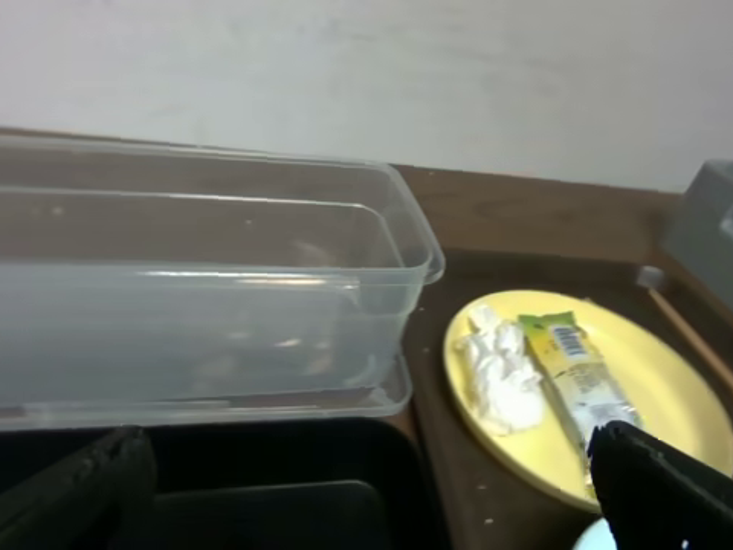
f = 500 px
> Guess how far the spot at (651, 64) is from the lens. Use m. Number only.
0.590
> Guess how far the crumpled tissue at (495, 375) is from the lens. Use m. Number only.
0.304
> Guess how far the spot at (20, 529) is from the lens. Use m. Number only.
0.064
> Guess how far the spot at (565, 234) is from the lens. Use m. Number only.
0.540
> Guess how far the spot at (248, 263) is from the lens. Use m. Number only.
0.377
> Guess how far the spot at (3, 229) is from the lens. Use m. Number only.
0.327
